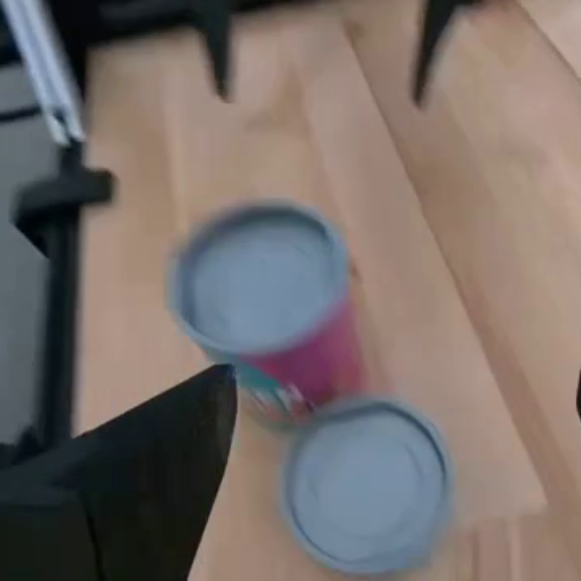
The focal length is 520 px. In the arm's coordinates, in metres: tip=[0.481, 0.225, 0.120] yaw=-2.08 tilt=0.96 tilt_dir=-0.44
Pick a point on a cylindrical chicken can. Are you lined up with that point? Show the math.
Cylindrical chicken can: pixel (260, 296)
Spot straight below the gripper: (424, 493)
Gap right in the image ≈ -0.052 m
Gap up in the image ≈ 0.054 m
Image right, in the arm's axes = (cos(yaw), sin(yaw)) = (cos(-2.08), sin(-2.08)) = (-0.487, -0.873)
Image up, in the arm's axes = (-sin(yaw), cos(yaw)) = (0.873, -0.487)
Move = gap right × image right + gap up × image up = -0.052 × (-0.487, -0.873) + 0.054 × (0.873, -0.487) = (0.072, 0.019) m
Target = tip + move = (0.481, 0.225) + (0.072, 0.019) = (0.553, 0.244) m
Distance to move = √(0.072² + 0.019²) = 0.074 m
Lined up (within 0.02 m)? 0.074 ≥ 0.02, so no
